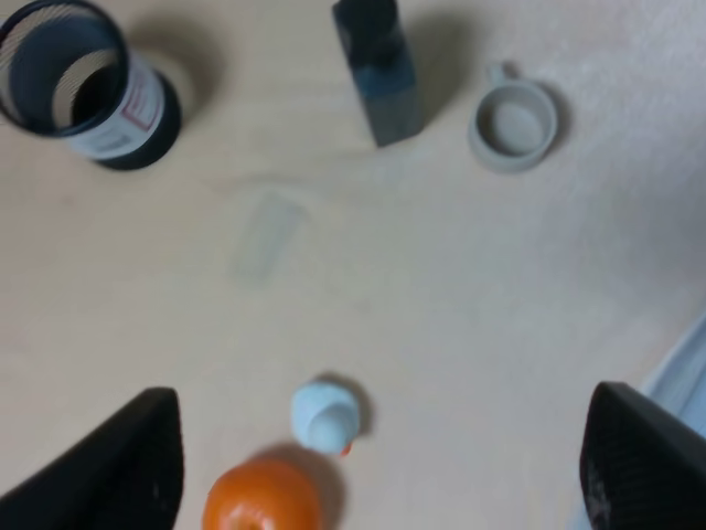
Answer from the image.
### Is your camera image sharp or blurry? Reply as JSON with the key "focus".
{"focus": "blurry"}

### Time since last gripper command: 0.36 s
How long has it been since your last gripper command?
It has been 0.36 s since my last gripper command.

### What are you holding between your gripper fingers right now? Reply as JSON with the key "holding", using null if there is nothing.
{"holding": null}

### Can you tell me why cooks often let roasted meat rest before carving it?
Resting lets the juices settle back through the meat, so less runs out when it is carved.

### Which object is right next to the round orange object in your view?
A small light blue object is right next to the round orange object.

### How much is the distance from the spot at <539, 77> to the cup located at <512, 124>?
3.8 cm

